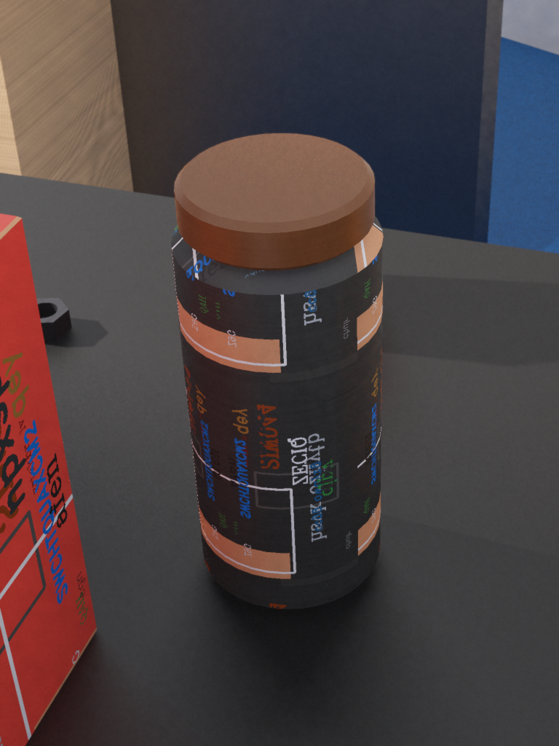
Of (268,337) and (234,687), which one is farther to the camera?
(234,687)

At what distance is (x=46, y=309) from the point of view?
0.57 m

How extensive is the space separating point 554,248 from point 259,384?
81.65 inches

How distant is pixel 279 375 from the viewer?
366 mm

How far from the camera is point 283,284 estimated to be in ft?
1.15

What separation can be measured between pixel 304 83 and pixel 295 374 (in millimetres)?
1742

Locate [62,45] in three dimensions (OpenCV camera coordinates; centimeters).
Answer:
(-33.1, -49.8, 195.8)

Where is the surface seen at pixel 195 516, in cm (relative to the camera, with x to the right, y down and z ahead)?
(-3.1, 5.2, 47.0)

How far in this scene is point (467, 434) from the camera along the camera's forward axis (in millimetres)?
501

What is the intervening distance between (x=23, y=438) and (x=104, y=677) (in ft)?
0.32

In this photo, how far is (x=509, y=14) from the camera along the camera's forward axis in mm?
3116

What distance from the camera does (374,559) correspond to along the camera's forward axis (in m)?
0.43

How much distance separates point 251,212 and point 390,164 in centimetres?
176.6

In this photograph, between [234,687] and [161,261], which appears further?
[161,261]

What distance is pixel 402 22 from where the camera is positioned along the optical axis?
75.97 inches

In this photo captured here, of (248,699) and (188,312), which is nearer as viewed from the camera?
(188,312)

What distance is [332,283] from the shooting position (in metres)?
0.35
